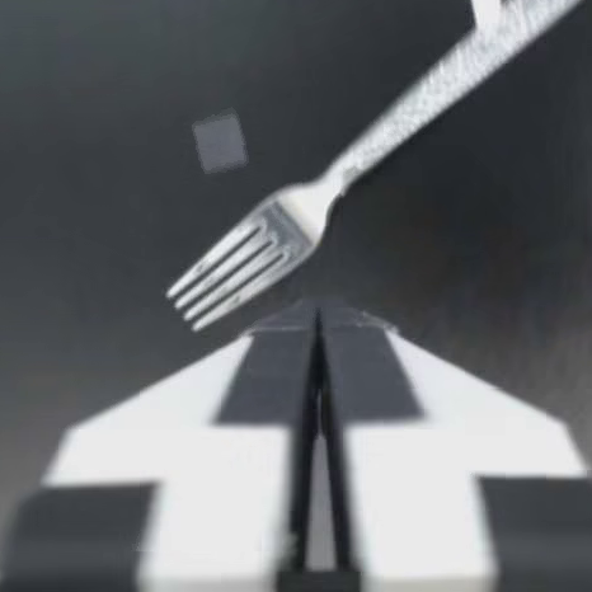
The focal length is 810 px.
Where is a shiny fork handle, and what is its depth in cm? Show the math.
Location: (538, 4)
Endpoints: (438, 62), (465, 94)
Span in pixels = √((465 - 438)² + (94 - 62)²) = 42 px
Actual span ≈ 1.5 cm
Depth = focal length · actual span / span in pixels = 810 · 1.5 / 42 = 28.9 cm
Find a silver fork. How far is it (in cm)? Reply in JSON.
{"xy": [281, 233], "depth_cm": 30.4}
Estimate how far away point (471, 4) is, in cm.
27.9
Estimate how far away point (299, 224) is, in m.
0.30
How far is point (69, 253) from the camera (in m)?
0.33
